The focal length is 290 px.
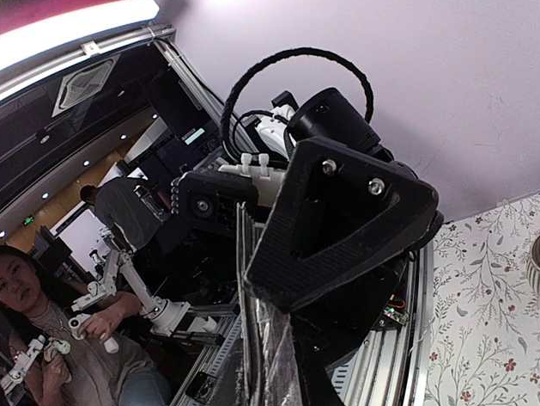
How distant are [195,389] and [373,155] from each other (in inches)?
28.00

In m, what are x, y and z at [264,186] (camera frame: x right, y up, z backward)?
(-0.003, 0.010, -0.179)

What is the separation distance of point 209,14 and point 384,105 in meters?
0.445

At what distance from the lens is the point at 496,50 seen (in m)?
0.384

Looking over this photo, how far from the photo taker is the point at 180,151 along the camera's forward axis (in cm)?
409.9

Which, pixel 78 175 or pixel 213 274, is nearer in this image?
pixel 213 274

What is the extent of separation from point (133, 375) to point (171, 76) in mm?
961

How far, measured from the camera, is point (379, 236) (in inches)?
3.61

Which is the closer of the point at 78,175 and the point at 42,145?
the point at 42,145

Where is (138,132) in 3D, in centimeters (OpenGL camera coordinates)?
(-243.0, 129.1, -494.8)

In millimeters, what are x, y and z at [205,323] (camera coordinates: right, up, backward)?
(-205, -385, -867)

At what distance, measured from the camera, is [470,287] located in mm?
421

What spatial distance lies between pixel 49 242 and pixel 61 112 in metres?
2.181

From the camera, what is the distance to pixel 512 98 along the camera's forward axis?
41.9 cm

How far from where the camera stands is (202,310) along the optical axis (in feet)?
3.079

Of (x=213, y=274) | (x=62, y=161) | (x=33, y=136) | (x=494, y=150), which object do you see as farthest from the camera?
(x=62, y=161)

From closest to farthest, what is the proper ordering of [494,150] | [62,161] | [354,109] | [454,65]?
[354,109], [454,65], [494,150], [62,161]

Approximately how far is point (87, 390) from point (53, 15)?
3.214 feet

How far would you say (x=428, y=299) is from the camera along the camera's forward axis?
1.536 feet

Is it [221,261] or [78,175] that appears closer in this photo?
[221,261]

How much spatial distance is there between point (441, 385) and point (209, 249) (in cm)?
310.8

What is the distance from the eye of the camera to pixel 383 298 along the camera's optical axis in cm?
13.8

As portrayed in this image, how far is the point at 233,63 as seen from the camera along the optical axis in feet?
2.077
